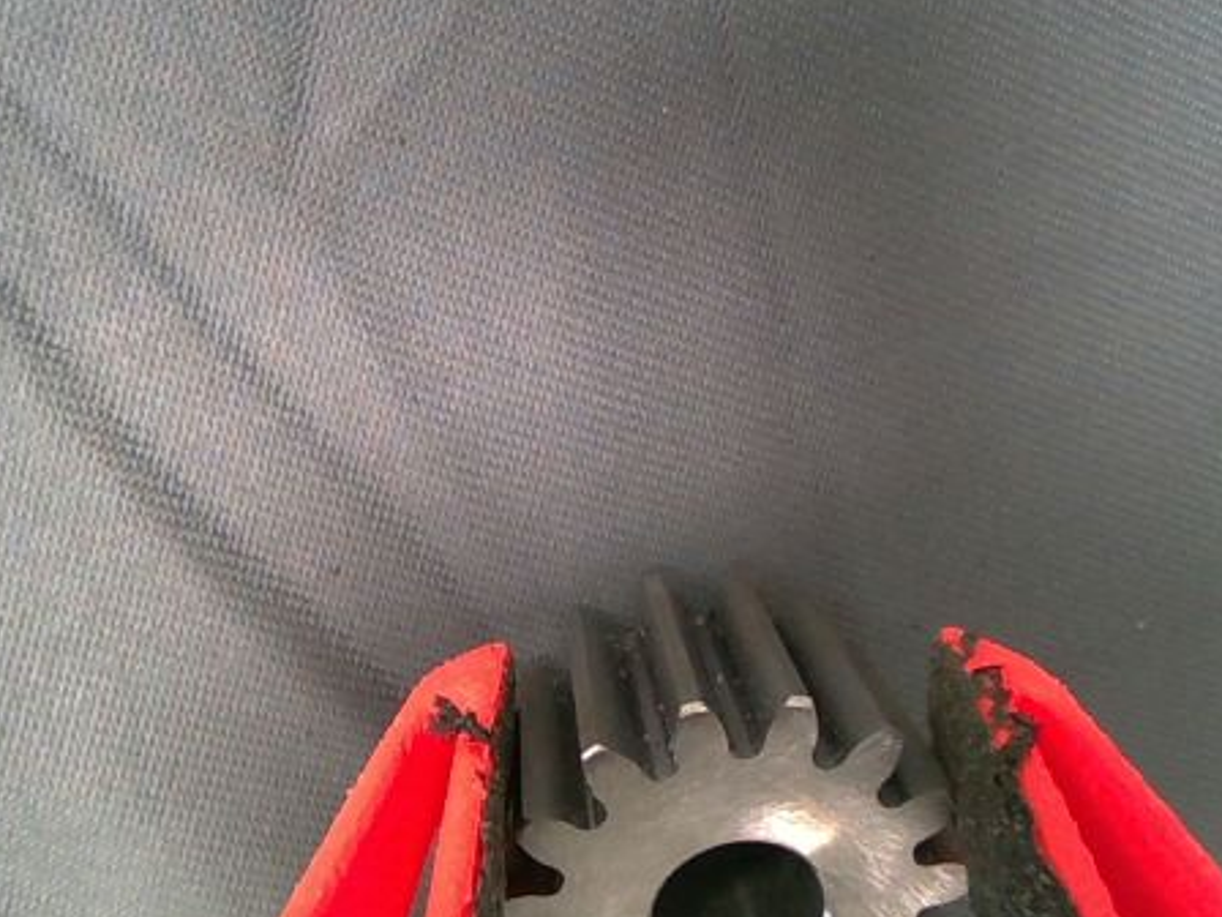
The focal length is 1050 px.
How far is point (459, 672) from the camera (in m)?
0.08
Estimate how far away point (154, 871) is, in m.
0.11
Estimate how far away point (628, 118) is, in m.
0.10
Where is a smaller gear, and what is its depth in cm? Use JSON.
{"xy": [721, 858], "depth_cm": 8.8}
